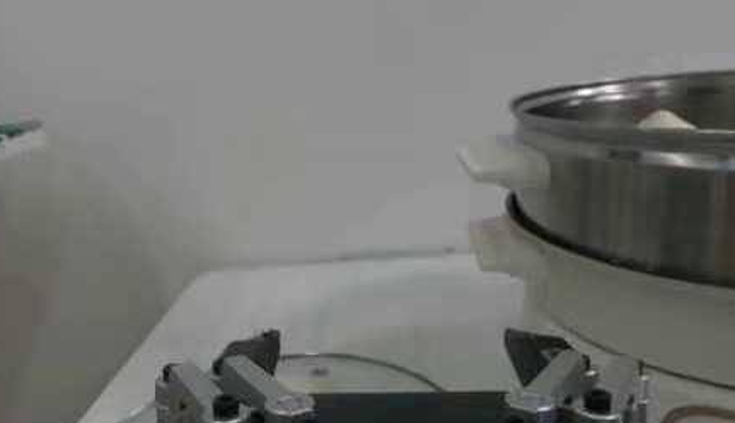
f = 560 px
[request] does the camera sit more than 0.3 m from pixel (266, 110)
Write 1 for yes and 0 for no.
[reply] 1
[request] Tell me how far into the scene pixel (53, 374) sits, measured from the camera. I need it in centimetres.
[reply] Pixel (53, 374) sits about 80.9 cm away.
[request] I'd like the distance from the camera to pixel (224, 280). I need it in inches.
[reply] That's 27.4 in.
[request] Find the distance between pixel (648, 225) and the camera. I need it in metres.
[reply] Depth: 0.270 m.
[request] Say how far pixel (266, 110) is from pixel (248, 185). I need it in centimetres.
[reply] ~9.9 cm
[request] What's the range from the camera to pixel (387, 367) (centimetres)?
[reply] Its depth is about 47.4 cm.
